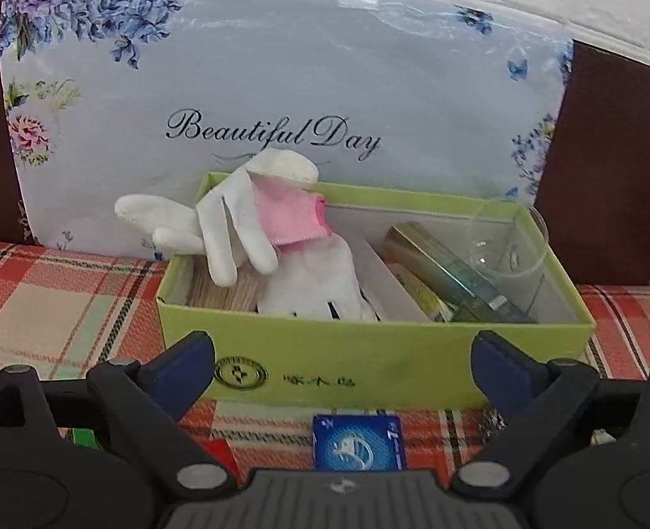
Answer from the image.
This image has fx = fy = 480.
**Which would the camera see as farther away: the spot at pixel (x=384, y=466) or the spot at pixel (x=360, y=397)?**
The spot at pixel (x=360, y=397) is more distant.

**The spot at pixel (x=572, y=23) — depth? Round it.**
Estimated at 34 cm.

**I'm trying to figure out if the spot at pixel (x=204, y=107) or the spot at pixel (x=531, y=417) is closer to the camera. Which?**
The spot at pixel (x=531, y=417) is closest.

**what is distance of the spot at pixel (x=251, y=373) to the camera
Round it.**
That's 29 cm.

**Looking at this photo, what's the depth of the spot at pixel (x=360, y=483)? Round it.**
6 cm or so.

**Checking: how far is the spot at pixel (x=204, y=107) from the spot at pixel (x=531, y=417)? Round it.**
About 34 cm.

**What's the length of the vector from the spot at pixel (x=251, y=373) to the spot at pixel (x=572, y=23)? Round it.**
Around 38 cm.

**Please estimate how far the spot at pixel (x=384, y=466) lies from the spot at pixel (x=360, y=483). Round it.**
approx 23 cm

